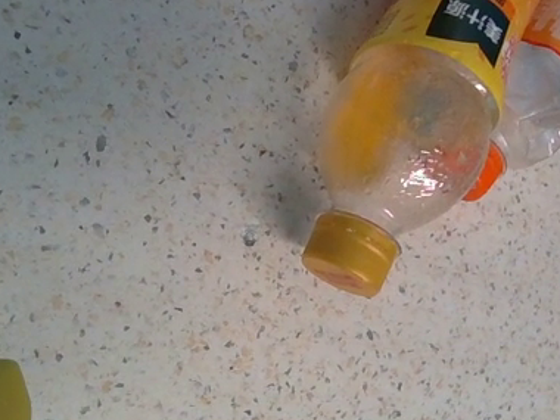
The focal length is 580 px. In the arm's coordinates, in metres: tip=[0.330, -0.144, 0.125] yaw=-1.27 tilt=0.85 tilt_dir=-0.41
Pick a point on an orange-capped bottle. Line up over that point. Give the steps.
Orange-capped bottle: pixel (420, 124)
Spot straight below the gripper: (103, 324)
Gap right in the picture ≈ 0.086 m
Gap up in the picture ≈ 0.067 m
Picture right, in the arm's axes = (cos(yaw), sin(yaw)) = (cos(-1.27), sin(-1.27)) = (0.296, -0.955)
Picture up, in the arm's axes = (-sin(yaw), cos(yaw)) = (0.955, 0.296)
Move = gap right × picture right + gap up × picture up = 0.086 × (0.296, -0.955) + 0.067 × (0.955, 0.296) = (0.089, -0.062) m
Target = tip + move = (0.330, -0.144) + (0.089, -0.062) = (0.419, -0.206) m
Length of the move = √(0.089² + (-0.062)²) = 0.108 m
Lined up already (within 0.02 m)? 0.108 ≥ 0.02, so no
